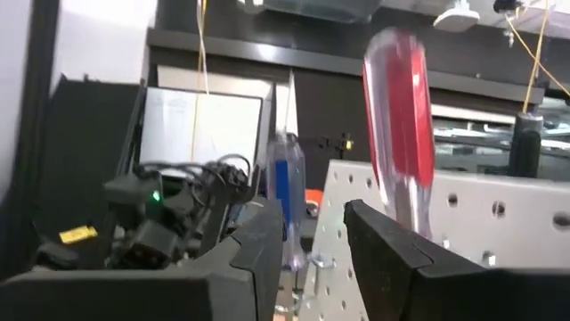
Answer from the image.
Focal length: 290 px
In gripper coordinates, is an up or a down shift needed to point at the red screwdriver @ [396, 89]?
It's up in the gripper's frame.
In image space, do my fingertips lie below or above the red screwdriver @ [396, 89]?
The fingertips appear below the red screwdriver @ [396, 89] in the picture.
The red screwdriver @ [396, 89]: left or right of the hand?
Easy: right.
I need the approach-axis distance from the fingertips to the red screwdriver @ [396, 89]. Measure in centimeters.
Around 1.4 centimeters to go.
